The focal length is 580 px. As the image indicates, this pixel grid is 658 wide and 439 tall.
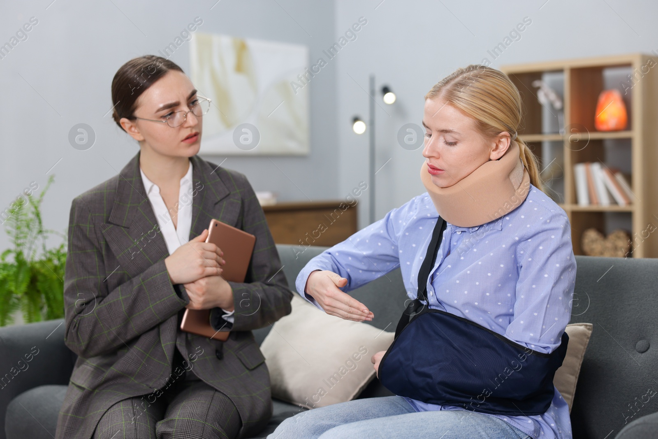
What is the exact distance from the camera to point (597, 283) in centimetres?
152

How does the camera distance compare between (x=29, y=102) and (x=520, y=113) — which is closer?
(x=520, y=113)

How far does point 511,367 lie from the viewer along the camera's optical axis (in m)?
1.08

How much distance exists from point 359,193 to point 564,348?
3.86m

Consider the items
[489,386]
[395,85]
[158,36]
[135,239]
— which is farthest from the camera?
[395,85]

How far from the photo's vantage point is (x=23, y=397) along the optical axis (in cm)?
186

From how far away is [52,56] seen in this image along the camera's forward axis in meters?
3.45

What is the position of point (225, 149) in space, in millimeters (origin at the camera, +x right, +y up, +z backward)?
(-750, 507, -4242)

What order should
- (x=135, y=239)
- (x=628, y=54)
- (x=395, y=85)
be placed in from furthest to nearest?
(x=395, y=85) > (x=628, y=54) > (x=135, y=239)

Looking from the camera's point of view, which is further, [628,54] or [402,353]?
[628,54]

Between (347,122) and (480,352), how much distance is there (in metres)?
4.05

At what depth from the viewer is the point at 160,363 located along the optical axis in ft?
4.96

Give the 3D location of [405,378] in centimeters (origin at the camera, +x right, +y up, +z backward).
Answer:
(16, -32, -119)

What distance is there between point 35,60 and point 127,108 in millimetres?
2236

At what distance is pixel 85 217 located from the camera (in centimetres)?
153

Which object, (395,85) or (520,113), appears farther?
(395,85)

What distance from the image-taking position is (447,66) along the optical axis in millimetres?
4336

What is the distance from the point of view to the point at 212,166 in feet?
5.68

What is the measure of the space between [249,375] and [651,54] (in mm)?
3069

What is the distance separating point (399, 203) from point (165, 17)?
222 cm

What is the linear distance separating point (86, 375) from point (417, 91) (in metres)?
3.58

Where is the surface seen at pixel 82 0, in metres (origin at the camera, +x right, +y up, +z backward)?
(-1.49, 1.33, -3.54)

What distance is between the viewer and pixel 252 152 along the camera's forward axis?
14.5ft
